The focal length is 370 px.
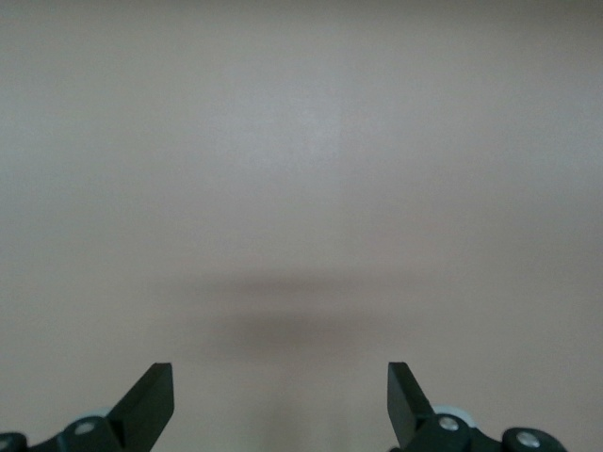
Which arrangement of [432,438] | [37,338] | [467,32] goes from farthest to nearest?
[37,338] > [467,32] > [432,438]

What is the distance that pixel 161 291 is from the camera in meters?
0.63

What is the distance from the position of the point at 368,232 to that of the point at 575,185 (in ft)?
1.17

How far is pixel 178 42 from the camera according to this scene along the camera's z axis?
58.6 cm

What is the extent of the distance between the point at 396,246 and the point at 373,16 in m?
0.38

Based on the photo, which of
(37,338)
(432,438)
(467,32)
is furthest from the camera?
(37,338)

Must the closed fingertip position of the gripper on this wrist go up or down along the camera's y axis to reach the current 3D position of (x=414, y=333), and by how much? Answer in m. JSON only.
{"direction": "down", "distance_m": 0.119}

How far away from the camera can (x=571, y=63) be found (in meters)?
0.59

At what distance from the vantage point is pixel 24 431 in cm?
65.3

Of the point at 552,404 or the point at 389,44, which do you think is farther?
the point at 552,404

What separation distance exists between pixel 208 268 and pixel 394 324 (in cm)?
33.6

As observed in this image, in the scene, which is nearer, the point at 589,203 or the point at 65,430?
the point at 65,430

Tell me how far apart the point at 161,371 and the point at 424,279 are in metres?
0.55

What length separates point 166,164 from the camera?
608 mm

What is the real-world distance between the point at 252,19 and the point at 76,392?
2.331 feet

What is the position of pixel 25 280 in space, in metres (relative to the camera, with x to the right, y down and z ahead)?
(-0.483, 0.087, 0.628)

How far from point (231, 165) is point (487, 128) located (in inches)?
16.93

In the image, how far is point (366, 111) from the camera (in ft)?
1.97

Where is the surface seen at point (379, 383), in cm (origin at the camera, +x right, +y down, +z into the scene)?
(13.3, 27.3, 64.5)

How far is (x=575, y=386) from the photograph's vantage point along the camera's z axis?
64.7cm

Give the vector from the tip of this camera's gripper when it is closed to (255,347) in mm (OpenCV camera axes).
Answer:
(-75, 143, 475)

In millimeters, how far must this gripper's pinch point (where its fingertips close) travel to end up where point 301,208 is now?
463

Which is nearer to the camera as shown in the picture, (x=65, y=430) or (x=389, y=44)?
(x=65, y=430)

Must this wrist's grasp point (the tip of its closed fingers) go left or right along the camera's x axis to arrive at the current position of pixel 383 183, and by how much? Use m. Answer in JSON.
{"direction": "right", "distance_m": 0.143}

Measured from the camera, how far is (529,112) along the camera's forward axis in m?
0.60

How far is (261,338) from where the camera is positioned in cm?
63.8

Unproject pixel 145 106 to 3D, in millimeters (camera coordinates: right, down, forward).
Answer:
(-262, -203, 598)
